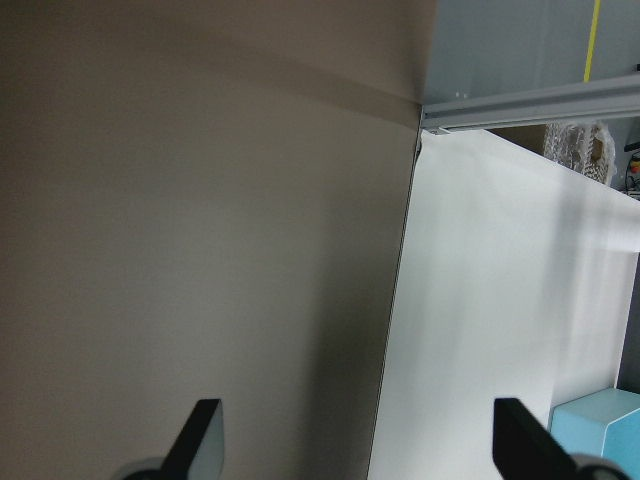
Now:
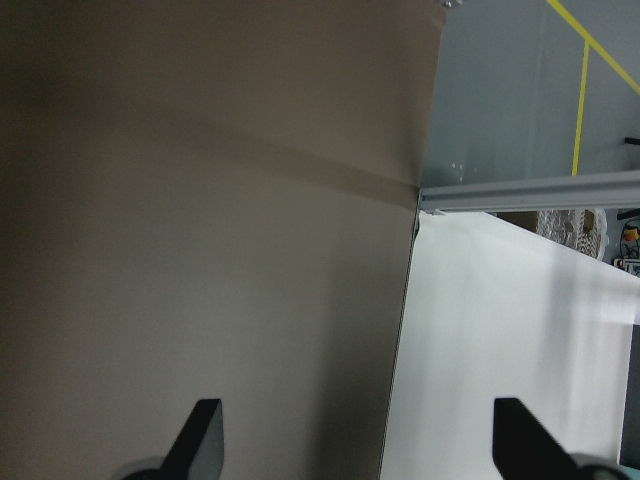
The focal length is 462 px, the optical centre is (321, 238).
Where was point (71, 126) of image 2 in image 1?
[18, 24]
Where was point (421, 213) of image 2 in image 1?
[423, 132]
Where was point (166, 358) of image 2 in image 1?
[148, 287]
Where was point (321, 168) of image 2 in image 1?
[312, 80]
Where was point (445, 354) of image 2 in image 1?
[447, 282]
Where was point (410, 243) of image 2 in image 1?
[411, 165]
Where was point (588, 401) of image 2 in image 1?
[590, 329]
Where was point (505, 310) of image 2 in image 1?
[510, 237]
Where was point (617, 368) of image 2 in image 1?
[620, 296]
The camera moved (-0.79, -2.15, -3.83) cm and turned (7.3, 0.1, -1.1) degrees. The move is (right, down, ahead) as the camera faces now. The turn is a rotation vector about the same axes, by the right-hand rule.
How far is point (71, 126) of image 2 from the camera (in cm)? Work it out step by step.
Match in image 1: (18, 24)
Lens distortion: small
Without the rotation = (18, 24) rotated by (-7.3, -0.1, 1.1) degrees = (35, 86)
Parallax in y = 86 - 126 = -40 px
Pixels from centre = 86 - 238 = -152 px
Depth = (focal length * move down - pixels from centre * move ahead) / parallax = (462 * (-2.15) - (-152) * (-3.83)) / (-40) = (-993.3 - 582.16) / (-40) = -1575.46 / (-40) = 39.4 cm
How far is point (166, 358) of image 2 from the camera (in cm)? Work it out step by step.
Match in image 1: (148, 287)
Lens distortion: small
Without the rotation = (148, 287) rotated by (-7.3, -0.1, 1.1) degrees = (142, 344)
Parallax in x = 142 - 166 = -24 px
Pixels from centre = 142 - 321 = -179 px
Depth = (focal length * move right - pixels from centre * move ahead) / parallax = (462 * (-0.79) - (-179) * (-3.83)) / (-24) = (-364.98 - 685.57) / (-24) = -1050.55 / (-24) = 43.8 cm
